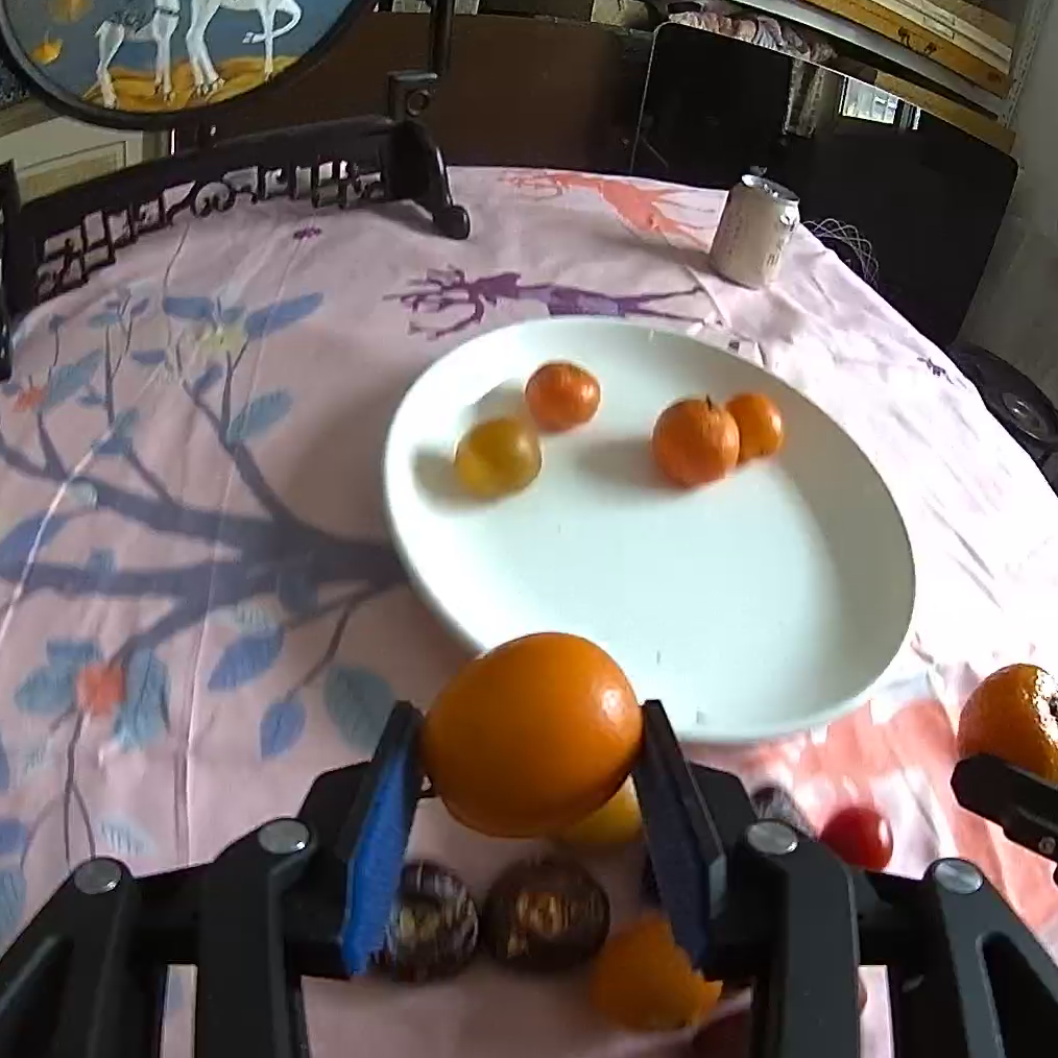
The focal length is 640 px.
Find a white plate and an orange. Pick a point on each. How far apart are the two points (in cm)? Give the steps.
White plate: at (753, 599), depth ≈ 27.9 cm
Orange: at (533, 736), depth ≈ 10.1 cm
Difference in the image plane ≈ 10.3 cm
Depth difference = 27.9 - 10.1 = 17.8 cm
Straight-line distance = √(difference in the image plane² + depth difference²) = √(10.3² + 17.8²) = 20.6 cm
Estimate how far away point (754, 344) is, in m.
0.414
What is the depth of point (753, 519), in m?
0.310
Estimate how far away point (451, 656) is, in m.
0.245
